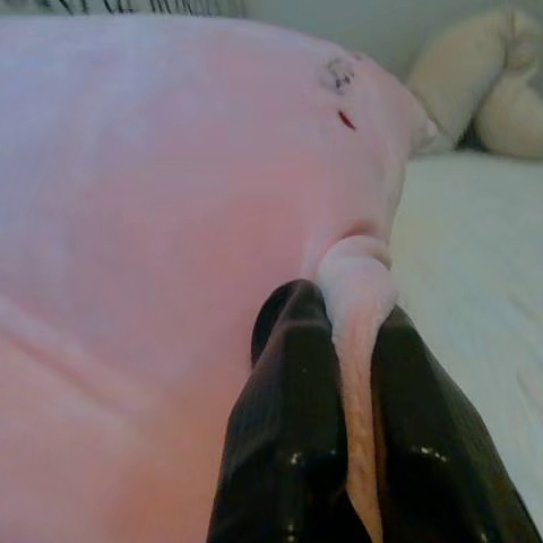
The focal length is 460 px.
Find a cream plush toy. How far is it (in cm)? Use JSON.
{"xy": [474, 74], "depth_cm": 96.1}
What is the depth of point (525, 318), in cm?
45.0
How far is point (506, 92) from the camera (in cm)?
97.2
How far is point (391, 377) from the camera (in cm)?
6.2
